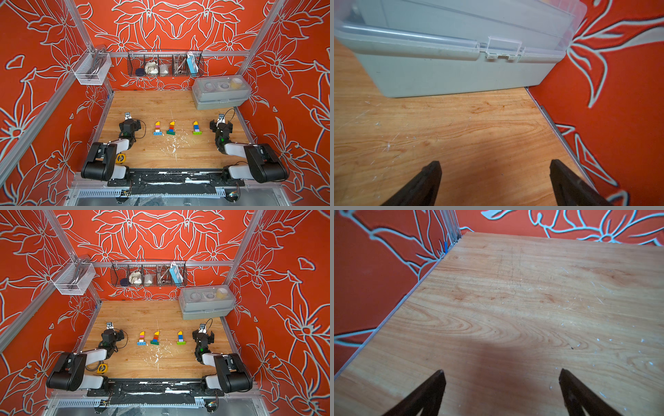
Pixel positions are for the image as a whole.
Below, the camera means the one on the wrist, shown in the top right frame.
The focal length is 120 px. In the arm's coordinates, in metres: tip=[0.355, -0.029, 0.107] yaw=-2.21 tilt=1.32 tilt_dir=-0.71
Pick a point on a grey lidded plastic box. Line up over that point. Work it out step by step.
Grey lidded plastic box: pixel (459, 75)
Where the gripper would land: (476, 194)
Error right in the picture ≈ -0.067 m
Error up in the picture ≈ 0.161 m
Picture right, in the arm's axes = (cos(yaw), sin(yaw)) = (cos(-2.21), sin(-2.21)) = (-0.597, -0.803)
Picture up, in the arm's axes = (-sin(yaw), cos(yaw)) = (0.803, -0.597)
Move = error right × picture right + error up × picture up = -0.067 × (-0.597, -0.803) + 0.161 × (0.803, -0.597) = (0.169, -0.042) m
New position = tip + move = (0.355, -0.029) + (0.169, -0.042) = (0.524, -0.071) m
Length of the move = √(0.169² + (-0.042)²) = 0.174 m
Lined up already (within 0.02 m)? 0.174 ≥ 0.02, so no
